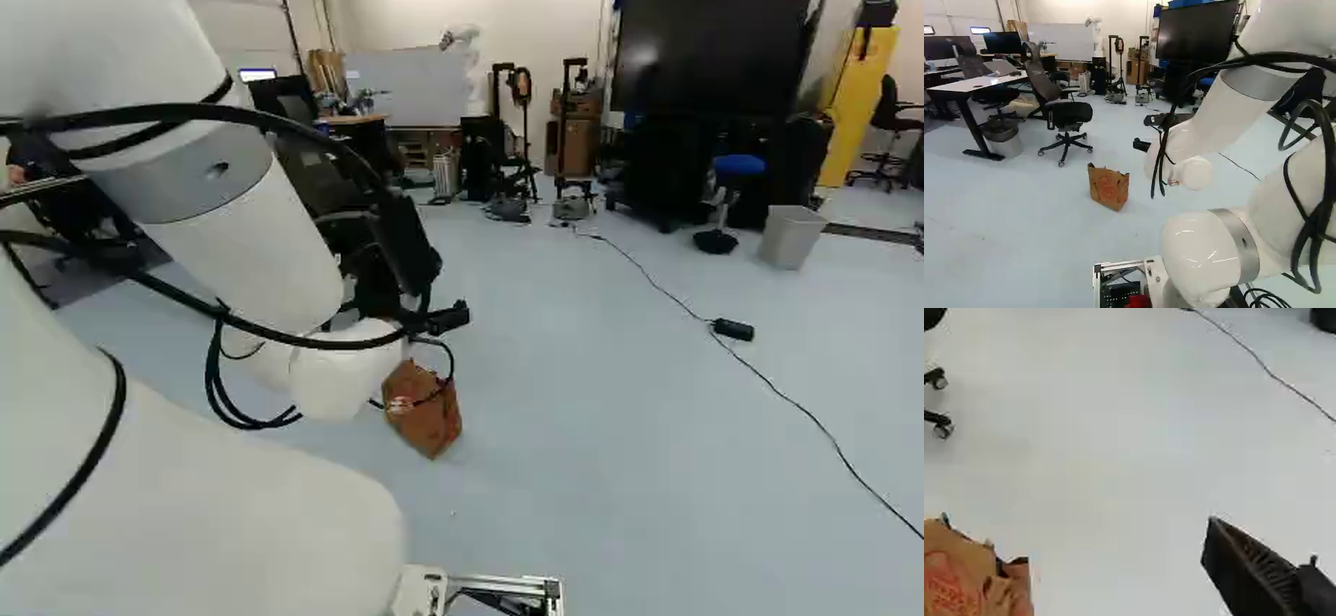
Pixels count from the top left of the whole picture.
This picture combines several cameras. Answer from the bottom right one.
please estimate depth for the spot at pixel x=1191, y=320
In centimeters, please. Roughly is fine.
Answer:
Approximately 248 centimeters.
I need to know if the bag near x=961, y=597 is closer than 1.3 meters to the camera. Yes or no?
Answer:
Yes.
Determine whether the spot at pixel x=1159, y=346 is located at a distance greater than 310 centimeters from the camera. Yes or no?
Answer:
No.
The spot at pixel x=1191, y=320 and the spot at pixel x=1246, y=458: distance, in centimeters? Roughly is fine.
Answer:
Approximately 128 centimeters.
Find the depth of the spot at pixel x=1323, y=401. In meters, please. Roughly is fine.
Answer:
Approximately 1.91 meters.
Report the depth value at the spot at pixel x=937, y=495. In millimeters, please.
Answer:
Approximately 1197 millimeters.
